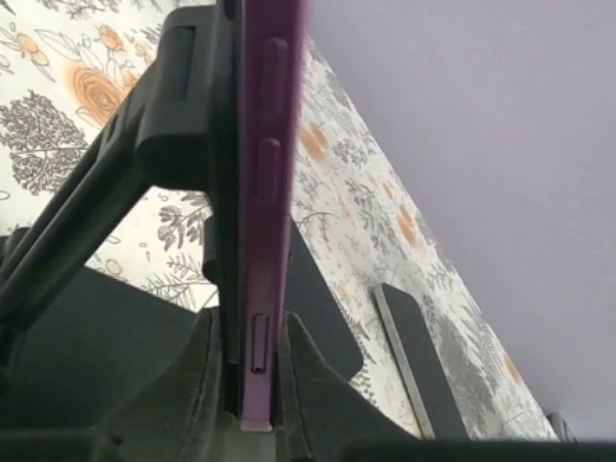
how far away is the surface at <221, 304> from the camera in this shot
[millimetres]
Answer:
112
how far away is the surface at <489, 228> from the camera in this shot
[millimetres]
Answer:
829
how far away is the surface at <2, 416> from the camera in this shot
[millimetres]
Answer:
158
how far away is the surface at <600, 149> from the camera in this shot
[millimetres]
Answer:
774
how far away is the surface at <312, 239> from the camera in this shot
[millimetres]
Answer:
428
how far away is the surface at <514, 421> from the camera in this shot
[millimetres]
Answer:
632
